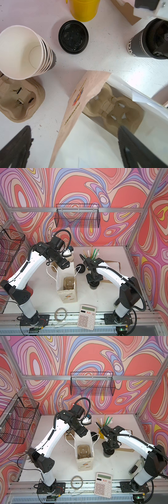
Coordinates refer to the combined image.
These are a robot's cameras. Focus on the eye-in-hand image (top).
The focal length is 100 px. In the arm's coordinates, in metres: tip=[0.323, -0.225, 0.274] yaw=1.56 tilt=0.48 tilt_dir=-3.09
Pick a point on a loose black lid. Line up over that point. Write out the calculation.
Loose black lid: at (73, 36)
Where the gripper would land: (74, 126)
Error right in the picture ≈ -0.009 m
Error up in the picture ≈ 0.161 m
Picture right, in the arm's axes = (cos(yaw), sin(yaw)) = (cos(1.56), sin(1.56)) = (0.011, 1.000)
Picture up, in the arm's axes = (-sin(yaw), cos(yaw)) = (-1.000, 0.011)
Move = error right × picture right + error up × picture up = -0.009 × (0.011, 1.000) + 0.161 × (-1.000, 0.011) = (-0.161, -0.007) m
Goal = tip + move = (0.323, -0.225) + (-0.161, -0.007) = (0.162, -0.232) m
Distance to move = √((-0.161)² + (-0.007)²) = 0.161 m
Lined up before moving (within 0.02 m)? 0.161 ≥ 0.02, so no
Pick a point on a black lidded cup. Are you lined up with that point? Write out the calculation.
Black lidded cup: at (138, 45)
Where the gripper would land: (74, 126)
Error right in the picture ≈ 0.160 m
Error up in the picture ≈ 0.120 m
Picture right, in the arm's axes = (cos(yaw), sin(yaw)) = (cos(1.56), sin(1.56)) = (0.011, 1.000)
Picture up, in the arm's axes = (-sin(yaw), cos(yaw)) = (-1.000, 0.011)
Move = error right × picture right + error up × picture up = 0.160 × (0.011, 1.000) + 0.120 × (-1.000, 0.011) = (-0.118, 0.161) m
Goal = tip + move = (0.323, -0.225) + (-0.118, 0.161) = (0.205, -0.064) m
Distance to move = √((-0.118)² + 0.161²) = 0.200 m
Lined up (within 0.02 m)? 0.200 ≥ 0.02, so no
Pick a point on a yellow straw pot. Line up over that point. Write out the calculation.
Yellow straw pot: at (83, 6)
Where the gripper would land: (74, 126)
Error right in the picture ≈ 0.020 m
Error up in the picture ≈ 0.216 m
Picture right, in the arm's axes = (cos(yaw), sin(yaw)) = (cos(1.56), sin(1.56)) = (0.011, 1.000)
Picture up, in the arm's axes = (-sin(yaw), cos(yaw)) = (-1.000, 0.011)
Move = error right × picture right + error up × picture up = 0.020 × (0.011, 1.000) + 0.216 × (-1.000, 0.011) = (-0.216, 0.022) m
Goal = tip + move = (0.323, -0.225) + (-0.216, 0.022) = (0.107, -0.203) m
Distance to move = √((-0.216)² + 0.022²) = 0.217 m
Lined up before moving (within 0.02 m)? 0.217 ≥ 0.02, so no
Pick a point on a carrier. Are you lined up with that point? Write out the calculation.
Carrier: at (111, 109)
Where the gripper would land: (74, 126)
Error right in the picture ≈ 0.111 m
Error up in the picture ≈ -0.054 m, after correcting for the viewing angle (in raw pixels, the point is above the landing spot)
Picture right, in the arm's axes = (cos(yaw), sin(yaw)) = (cos(1.56), sin(1.56)) = (0.011, 1.000)
Picture up, in the arm's axes = (-sin(yaw), cos(yaw)) = (-1.000, 0.011)
Move = error right × picture right + error up × picture up = 0.111 × (0.011, 1.000) + (-0.054) × (-1.000, 0.011) = (0.055, 0.110) m
Goal = tip + move = (0.323, -0.225) + (0.055, 0.110) = (0.378, -0.115) m
Distance to move = √(0.055² + 0.110²) = 0.123 m
Lined up (within 0.02 m)? 0.123 ≥ 0.02, so no
